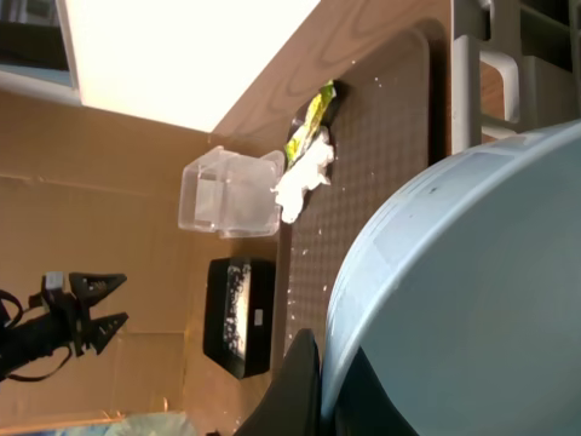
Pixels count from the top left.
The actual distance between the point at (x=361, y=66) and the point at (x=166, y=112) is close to 0.797 m.
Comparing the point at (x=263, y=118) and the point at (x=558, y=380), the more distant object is the point at (x=263, y=118).
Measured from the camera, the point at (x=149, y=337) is 1.132 m away.
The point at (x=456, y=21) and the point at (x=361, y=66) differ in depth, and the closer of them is the point at (x=456, y=21).
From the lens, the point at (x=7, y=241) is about 1.033 m away.
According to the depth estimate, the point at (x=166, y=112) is 1.104 m from the camera.
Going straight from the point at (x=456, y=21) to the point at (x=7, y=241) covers 1.170 m.
